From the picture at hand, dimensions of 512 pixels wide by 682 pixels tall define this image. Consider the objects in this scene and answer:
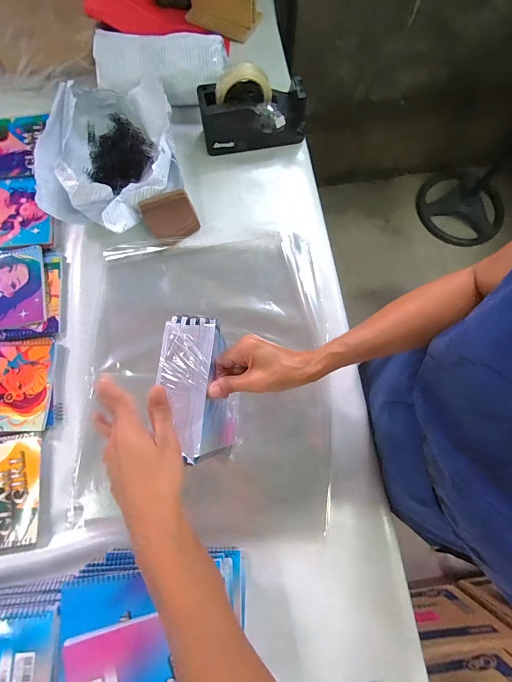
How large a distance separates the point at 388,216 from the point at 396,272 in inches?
12.28

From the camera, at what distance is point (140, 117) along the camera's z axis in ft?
2.05

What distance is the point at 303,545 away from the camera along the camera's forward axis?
0.47m

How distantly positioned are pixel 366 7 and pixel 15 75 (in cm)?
114.2

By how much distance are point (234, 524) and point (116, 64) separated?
0.87 m

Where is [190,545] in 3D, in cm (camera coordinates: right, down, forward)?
(-4.8, 15.2, 23.2)

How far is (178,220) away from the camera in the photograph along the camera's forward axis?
23.10 inches

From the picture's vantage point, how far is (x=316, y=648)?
438 mm

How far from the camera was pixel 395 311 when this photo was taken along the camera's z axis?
349mm

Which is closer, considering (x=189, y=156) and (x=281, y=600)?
(x=281, y=600)

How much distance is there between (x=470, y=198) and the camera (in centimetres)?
155.7

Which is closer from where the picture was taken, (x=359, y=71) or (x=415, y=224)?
(x=359, y=71)

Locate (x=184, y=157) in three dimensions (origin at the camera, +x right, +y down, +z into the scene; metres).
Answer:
(-0.145, -0.372, 0.632)

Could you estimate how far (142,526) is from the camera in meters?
0.23

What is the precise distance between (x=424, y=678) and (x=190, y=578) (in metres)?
0.45

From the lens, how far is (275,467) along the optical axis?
0.51 m

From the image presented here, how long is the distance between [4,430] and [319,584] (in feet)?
1.76

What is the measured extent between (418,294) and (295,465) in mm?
319

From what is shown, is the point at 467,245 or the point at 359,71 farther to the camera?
the point at 467,245

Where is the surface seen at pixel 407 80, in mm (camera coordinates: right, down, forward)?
(647, -1111, 1333)

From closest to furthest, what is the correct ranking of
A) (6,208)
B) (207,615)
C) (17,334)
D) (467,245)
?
(207,615) → (17,334) → (6,208) → (467,245)

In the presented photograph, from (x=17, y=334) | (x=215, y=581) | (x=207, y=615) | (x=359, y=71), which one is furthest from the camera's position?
(x=359, y=71)

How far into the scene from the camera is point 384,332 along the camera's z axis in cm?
34.1
